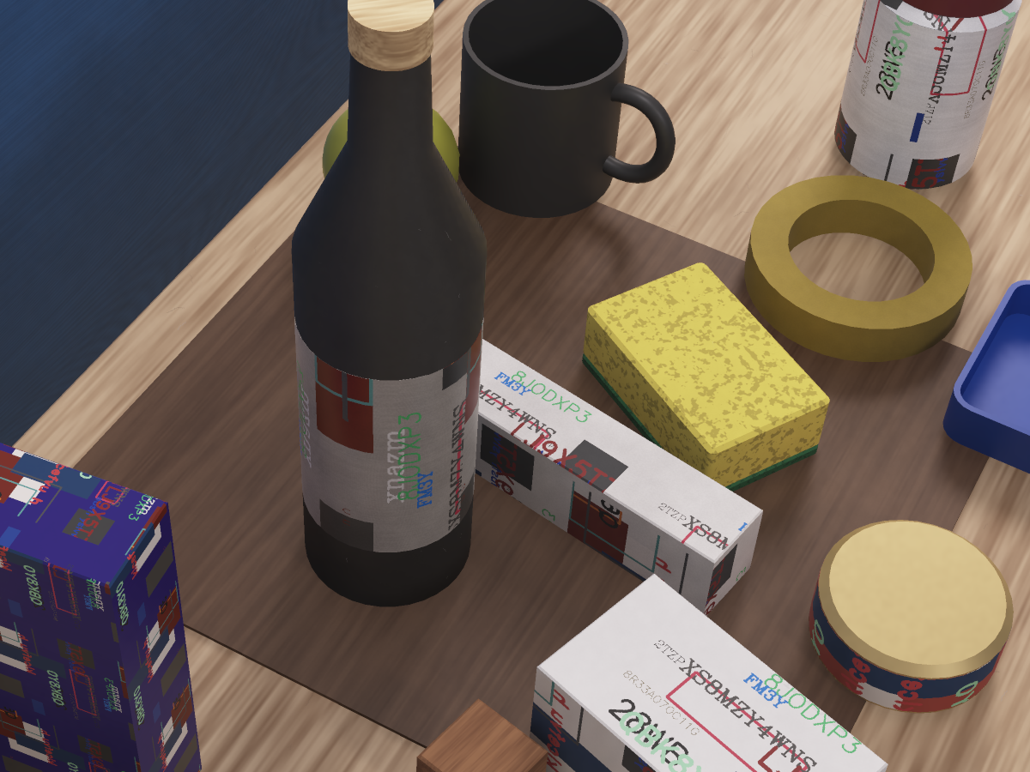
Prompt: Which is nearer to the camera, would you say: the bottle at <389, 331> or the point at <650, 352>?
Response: the bottle at <389, 331>

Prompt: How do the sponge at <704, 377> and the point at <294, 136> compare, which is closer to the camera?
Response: the sponge at <704, 377>

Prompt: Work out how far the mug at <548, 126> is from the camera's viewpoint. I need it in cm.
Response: 100.2 cm

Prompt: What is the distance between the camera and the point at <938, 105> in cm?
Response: 103.1 cm

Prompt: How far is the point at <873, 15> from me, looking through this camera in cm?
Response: 102.1 cm

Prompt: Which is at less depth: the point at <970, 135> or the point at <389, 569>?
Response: the point at <389, 569>

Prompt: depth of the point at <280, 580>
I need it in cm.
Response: 88.0 cm

